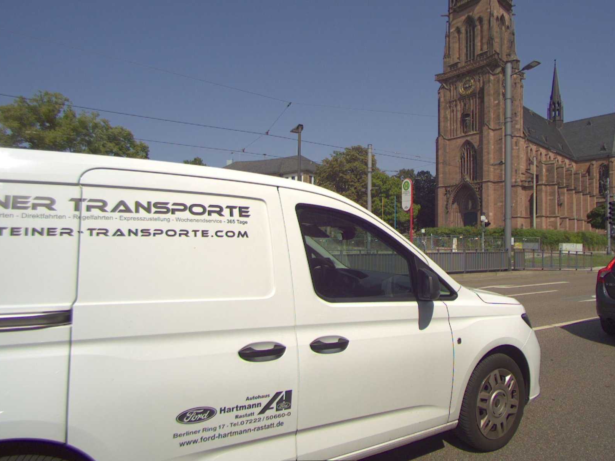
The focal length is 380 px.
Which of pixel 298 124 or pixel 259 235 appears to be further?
pixel 298 124

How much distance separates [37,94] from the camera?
5.19ft

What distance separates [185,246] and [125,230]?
10.5 inches

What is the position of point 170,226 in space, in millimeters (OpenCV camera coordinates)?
(-595, -18, 1689)

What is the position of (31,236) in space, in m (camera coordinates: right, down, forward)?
(-1.05, 0.02, 1.51)

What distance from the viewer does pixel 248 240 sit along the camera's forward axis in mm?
1843

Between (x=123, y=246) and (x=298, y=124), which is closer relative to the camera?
(x=123, y=246)

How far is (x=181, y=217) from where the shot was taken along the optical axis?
1.74 metres

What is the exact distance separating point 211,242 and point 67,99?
805mm

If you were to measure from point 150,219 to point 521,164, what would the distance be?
267ft

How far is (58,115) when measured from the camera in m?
1.58

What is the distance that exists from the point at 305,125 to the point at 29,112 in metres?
1.21

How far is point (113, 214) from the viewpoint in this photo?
1.64m

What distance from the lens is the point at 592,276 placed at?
17.2 ft

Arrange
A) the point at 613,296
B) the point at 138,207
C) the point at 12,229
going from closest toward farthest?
the point at 12,229
the point at 138,207
the point at 613,296

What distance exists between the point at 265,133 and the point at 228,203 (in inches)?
16.0

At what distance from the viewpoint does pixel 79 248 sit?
1587mm

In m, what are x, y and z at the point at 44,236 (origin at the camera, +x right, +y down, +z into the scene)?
(-1.02, 0.02, 1.53)

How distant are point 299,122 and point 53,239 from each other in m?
1.27

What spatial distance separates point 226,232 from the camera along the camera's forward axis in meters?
1.88

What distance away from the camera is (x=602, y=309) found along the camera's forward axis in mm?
5079

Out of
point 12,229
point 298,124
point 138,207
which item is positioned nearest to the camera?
point 12,229

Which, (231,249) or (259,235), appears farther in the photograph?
(259,235)
